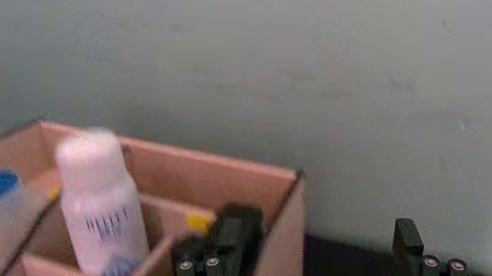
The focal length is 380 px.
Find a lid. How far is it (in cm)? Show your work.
Position in the image: (88, 156)
Edge pixels: (82, 133), (97, 185)
Size in the image = √((97 - 82)² + (185 - 133)²) = 54 px
Actual size ≈ 3.3 cm
Distance from the camera = focal length × actual size / size in the image = 380 × 3.3 / 54 = 23.2 cm
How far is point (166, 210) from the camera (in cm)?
27.6
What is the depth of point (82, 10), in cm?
41.1
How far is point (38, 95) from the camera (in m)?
0.486
